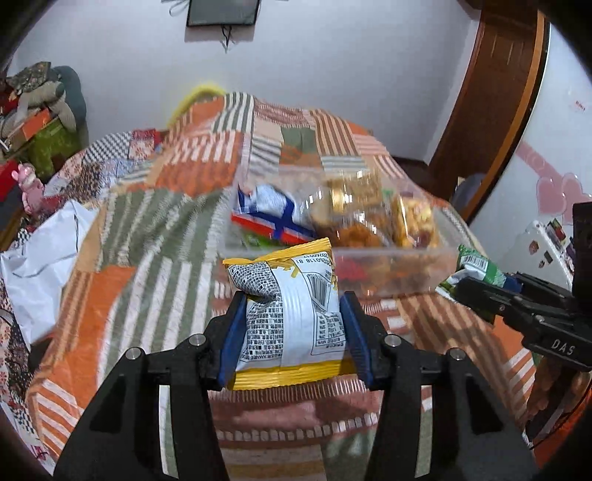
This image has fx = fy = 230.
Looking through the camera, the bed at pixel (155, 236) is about 23.2 centimeters away.
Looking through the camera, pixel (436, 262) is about 19.9 centimeters away.
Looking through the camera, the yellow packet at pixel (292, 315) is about 8.9 centimeters away.
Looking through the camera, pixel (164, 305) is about 19.1 centimeters away.
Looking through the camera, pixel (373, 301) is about 22.9 centimeters away.
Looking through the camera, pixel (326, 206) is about 19.2 centimeters away.
